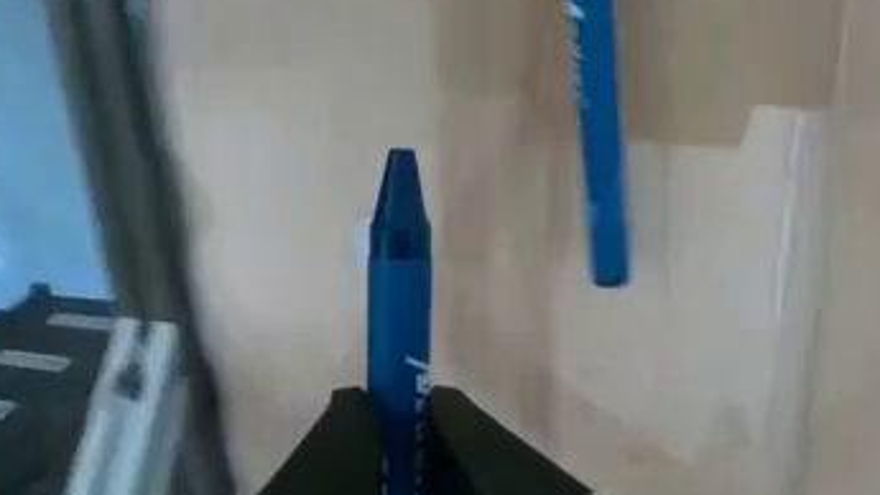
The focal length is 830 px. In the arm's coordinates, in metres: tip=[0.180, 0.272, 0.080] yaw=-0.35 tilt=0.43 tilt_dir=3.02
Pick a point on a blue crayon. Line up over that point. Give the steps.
Blue crayon: pixel (401, 304)
Going straight down, the gripper lands at: (538, 202)
Error right in the picture ~ 0.000 m
Error up in the picture ~ 0.019 m (measured in the arm's xy plane; from this camera angle, the point appears below the landing spot)
Picture right, in the arm's axes = (cos(yaw), sin(yaw)) = (cos(-0.35), sin(-0.35)) = (0.939, -0.343)
Picture up, in the arm's axes = (-sin(yaw), cos(yaw)) = (0.343, 0.939)
Move = error right * picture right + error up * picture up = 0.000 * (0.939, -0.343) + 0.019 * (0.343, 0.939) = (0.007, 0.018) m
Target = tip + move = (0.180, 0.272) + (0.007, 0.018) = (0.187, 0.290) m
Length of the move = sqrt(0.007**2 + 0.018**2) = 0.019 m
Lined up before moving (within 0.02 m)? 0.019 < 0.02, so yes
